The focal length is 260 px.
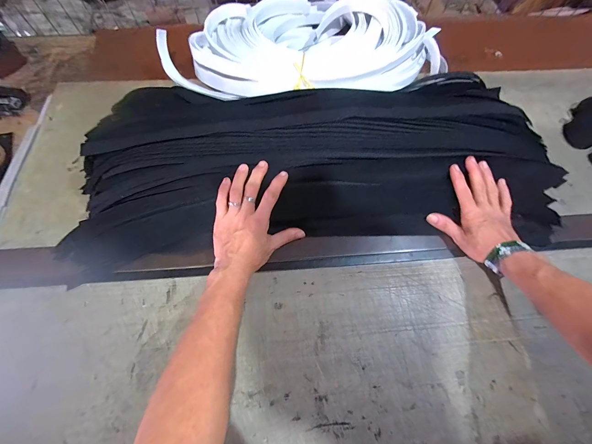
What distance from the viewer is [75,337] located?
1.201 feet

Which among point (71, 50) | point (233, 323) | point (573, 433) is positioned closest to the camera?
point (233, 323)

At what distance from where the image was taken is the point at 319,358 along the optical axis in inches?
14.54

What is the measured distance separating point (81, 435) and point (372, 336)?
39.9cm

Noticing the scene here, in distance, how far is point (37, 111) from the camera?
1.808 ft

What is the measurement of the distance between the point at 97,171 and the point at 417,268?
52.9 centimetres

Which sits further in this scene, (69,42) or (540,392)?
(69,42)

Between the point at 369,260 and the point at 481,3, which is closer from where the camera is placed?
the point at 369,260

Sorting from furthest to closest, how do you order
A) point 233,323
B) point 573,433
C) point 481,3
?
1. point 481,3
2. point 573,433
3. point 233,323

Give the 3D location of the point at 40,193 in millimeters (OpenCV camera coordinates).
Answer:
(-450, -50, 454)

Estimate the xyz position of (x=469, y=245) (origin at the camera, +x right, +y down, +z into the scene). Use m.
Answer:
(0.278, 0.038, 0.412)

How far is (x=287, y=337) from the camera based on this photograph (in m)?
0.380

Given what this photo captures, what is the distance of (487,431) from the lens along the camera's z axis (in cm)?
33.7

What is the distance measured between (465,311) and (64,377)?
1.911ft

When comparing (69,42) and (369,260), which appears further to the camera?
(69,42)

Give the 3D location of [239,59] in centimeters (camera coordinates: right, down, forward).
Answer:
(-11.2, -32.1, 50.9)

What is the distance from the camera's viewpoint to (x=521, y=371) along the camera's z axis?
370mm

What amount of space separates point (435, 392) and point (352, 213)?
0.280 meters

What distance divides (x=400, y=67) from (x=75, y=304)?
2.500ft

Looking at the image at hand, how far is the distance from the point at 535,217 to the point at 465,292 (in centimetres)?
19.5

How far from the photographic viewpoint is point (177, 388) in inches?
9.59

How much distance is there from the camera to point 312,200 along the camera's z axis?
0.432 m

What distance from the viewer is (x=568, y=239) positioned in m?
0.445
